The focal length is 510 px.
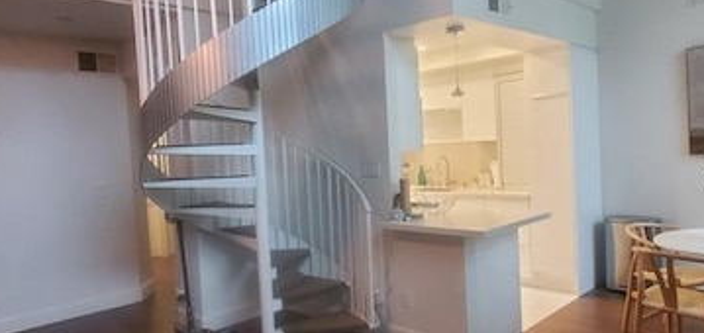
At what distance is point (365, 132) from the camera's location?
12.3 feet

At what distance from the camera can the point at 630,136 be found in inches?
190

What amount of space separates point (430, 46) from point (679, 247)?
2.33 metres

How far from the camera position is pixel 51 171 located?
171 inches

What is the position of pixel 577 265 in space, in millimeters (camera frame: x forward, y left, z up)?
(4779, -1962, -873)

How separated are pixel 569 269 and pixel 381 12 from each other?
9.54 ft

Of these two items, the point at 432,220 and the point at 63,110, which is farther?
the point at 63,110

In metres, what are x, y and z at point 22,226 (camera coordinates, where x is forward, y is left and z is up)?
(4.18, 2.85, -0.51)

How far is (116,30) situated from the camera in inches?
169

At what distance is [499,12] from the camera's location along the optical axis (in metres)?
3.60

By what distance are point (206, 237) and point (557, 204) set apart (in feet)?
10.2

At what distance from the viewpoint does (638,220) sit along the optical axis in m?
4.77

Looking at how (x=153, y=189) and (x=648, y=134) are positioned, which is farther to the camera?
(x=648, y=134)

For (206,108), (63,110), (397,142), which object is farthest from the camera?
(63,110)

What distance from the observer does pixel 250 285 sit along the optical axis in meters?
4.40

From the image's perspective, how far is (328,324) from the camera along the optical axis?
3655 millimetres

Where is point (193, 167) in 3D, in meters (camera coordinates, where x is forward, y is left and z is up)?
(4.17, 1.34, -0.01)

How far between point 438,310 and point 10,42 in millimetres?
4043

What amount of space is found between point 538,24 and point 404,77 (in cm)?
117

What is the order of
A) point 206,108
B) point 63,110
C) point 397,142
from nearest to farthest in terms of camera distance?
point 206,108 < point 397,142 < point 63,110

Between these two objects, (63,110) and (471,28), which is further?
(63,110)

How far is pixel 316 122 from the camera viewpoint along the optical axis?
4.05 meters

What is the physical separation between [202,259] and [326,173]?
4.08 feet
